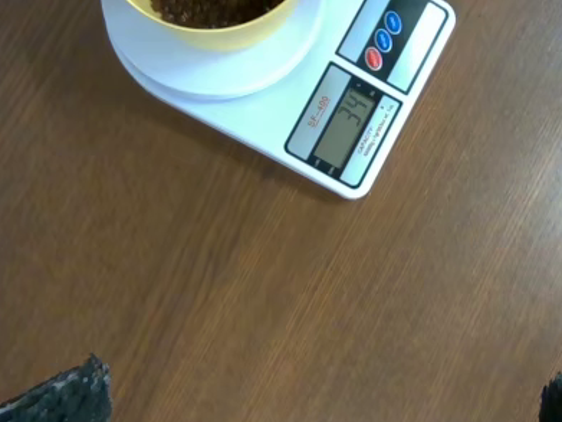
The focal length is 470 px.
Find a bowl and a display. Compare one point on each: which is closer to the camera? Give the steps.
Bowl: at (232, 38), depth ≈ 25.5 cm
Display: at (347, 124), depth ≈ 30.7 cm
Depths: 25.5 < 30.7
Answer: bowl
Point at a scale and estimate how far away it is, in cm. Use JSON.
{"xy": [311, 95], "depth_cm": 30.5}
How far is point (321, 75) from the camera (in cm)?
30.6
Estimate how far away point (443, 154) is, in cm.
32.6
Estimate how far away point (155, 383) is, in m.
0.31
